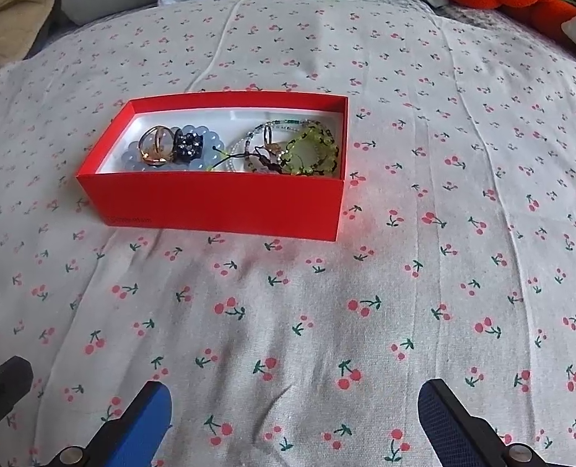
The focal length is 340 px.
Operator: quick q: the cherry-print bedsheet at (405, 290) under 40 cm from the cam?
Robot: yes
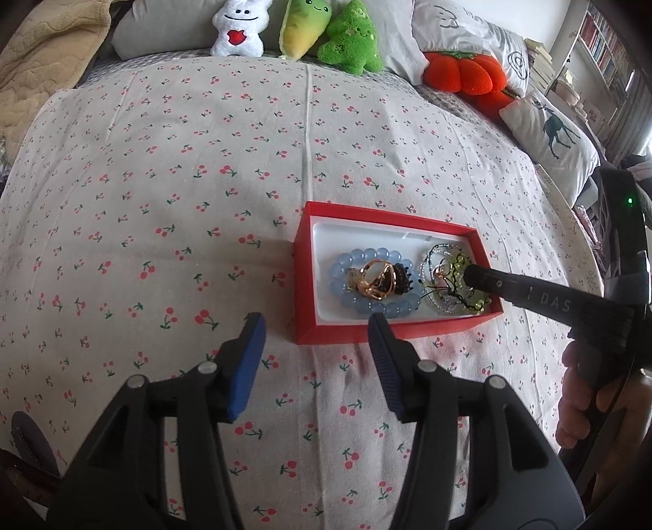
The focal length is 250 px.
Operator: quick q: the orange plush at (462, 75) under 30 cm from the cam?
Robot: no
